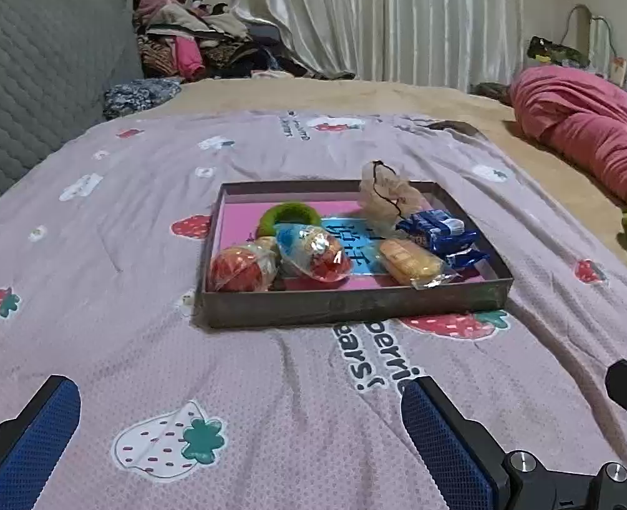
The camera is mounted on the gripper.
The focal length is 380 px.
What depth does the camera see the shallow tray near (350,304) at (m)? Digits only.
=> 0.334
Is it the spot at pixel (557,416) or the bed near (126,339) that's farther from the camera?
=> bed near (126,339)
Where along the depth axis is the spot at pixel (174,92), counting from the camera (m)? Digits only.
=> 1.315
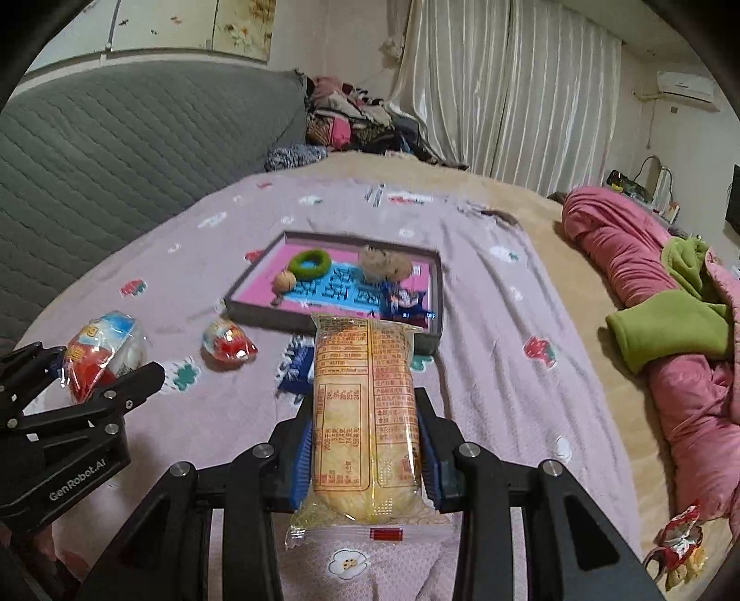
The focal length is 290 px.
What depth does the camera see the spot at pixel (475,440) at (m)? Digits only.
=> 0.253
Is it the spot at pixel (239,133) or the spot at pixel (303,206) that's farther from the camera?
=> spot at pixel (239,133)
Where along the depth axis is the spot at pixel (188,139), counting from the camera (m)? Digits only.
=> 0.668
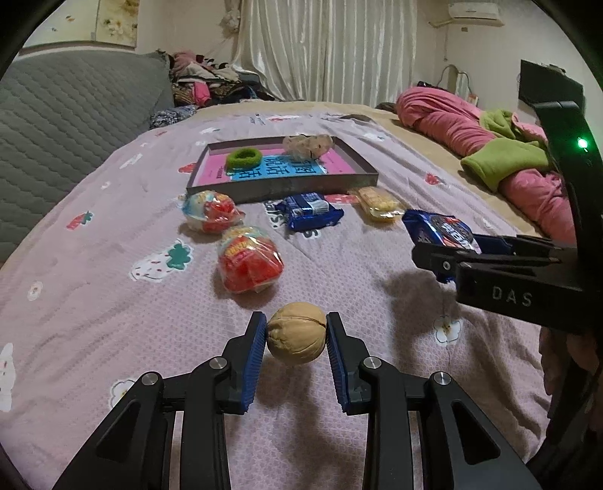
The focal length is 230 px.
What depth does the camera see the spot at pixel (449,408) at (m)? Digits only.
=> 0.046
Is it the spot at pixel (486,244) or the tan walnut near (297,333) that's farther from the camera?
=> spot at pixel (486,244)
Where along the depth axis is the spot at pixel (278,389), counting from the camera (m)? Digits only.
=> 0.133
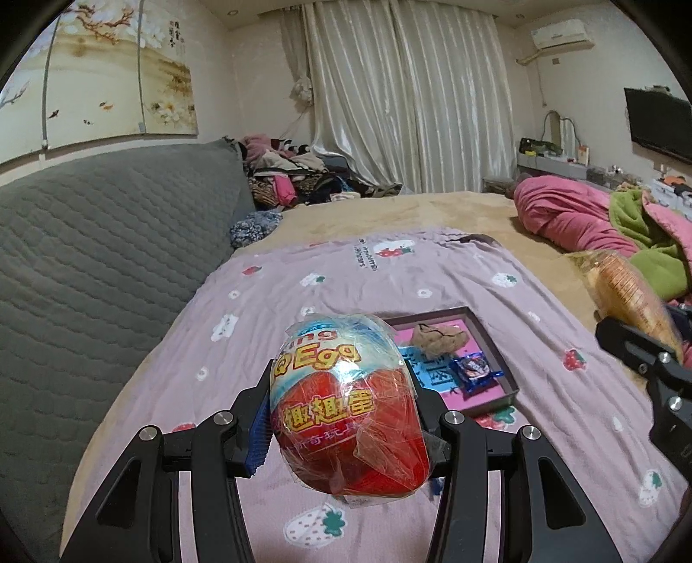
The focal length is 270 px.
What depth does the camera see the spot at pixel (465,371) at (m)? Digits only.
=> 0.377
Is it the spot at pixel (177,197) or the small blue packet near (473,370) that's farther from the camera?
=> spot at pixel (177,197)
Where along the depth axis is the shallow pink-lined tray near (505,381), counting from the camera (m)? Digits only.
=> 0.355
